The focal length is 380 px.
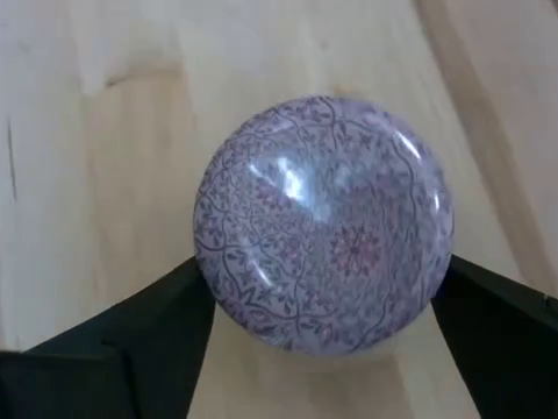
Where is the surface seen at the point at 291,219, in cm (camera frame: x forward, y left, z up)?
(8.0, -0.3, -0.2)

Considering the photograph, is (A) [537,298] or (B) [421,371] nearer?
(A) [537,298]

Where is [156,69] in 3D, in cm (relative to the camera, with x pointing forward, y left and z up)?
(14.7, 4.7, 5.4)

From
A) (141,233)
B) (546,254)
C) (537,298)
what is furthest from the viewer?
(141,233)

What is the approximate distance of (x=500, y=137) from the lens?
11.8cm

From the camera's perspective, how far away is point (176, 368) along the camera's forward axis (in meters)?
0.08

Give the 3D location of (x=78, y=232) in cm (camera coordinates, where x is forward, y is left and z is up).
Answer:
(14.1, 7.3, -0.8)

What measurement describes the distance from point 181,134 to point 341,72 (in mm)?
62

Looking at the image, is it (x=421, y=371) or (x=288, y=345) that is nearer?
(x=288, y=345)

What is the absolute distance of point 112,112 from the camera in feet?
0.48

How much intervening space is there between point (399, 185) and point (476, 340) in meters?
0.04

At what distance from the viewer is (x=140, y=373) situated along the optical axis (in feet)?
0.20

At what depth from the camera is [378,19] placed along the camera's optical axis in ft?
0.44

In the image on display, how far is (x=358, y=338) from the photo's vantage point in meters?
0.08

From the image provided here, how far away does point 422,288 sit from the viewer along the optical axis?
0.257ft

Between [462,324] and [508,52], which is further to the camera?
[508,52]

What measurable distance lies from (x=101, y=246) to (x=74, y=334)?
81 millimetres

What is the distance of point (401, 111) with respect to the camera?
126 mm

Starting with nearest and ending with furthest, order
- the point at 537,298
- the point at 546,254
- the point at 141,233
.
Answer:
the point at 537,298
the point at 546,254
the point at 141,233

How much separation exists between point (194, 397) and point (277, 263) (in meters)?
0.07

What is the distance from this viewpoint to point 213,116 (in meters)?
0.14

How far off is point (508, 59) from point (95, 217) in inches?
6.07

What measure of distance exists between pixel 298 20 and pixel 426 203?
0.312 feet
